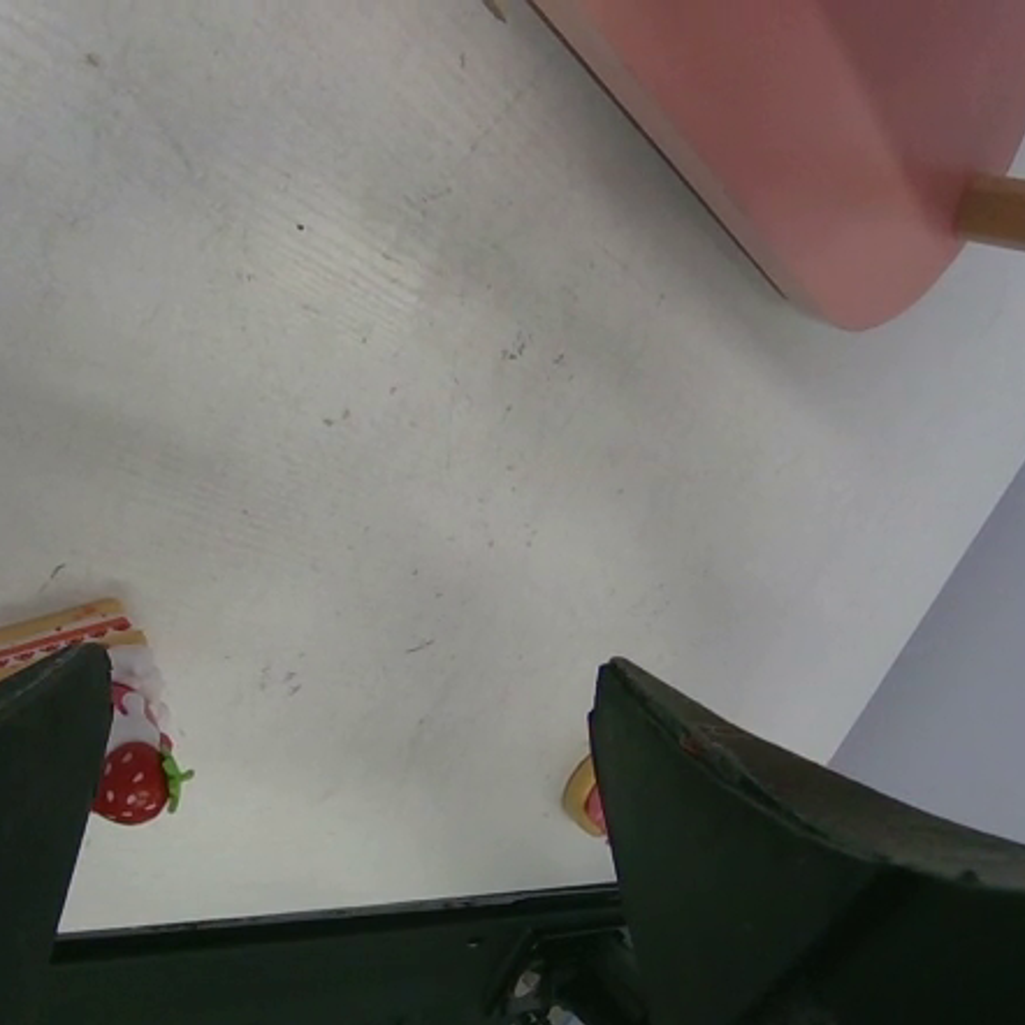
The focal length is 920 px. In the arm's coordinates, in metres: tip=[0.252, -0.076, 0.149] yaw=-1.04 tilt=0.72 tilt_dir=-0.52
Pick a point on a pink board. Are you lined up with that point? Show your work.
Pink board: pixel (829, 126)
Spot straight below the gripper: (56, 414)
Gap right in the picture ≈ 0.289 m
Gap up in the picture ≈ 0.056 m
Picture right, in the arm's axes = (cos(yaw), sin(yaw)) = (cos(-1.04), sin(-1.04)) = (0.506, -0.862)
Picture up, in the arm's axes = (-sin(yaw), cos(yaw)) = (0.862, 0.506)
Move = gap right × picture right + gap up × picture up = 0.289 × (0.506, -0.862) + 0.056 × (0.862, 0.506) = (0.195, -0.221) m
New position = tip + move = (0.252, -0.076) + (0.195, -0.221) = (0.447, -0.297) m
Length of the move = √(0.195² + (-0.221)²) = 0.295 m
Lined up (within 0.02 m)? 0.295 ≥ 0.02, so no
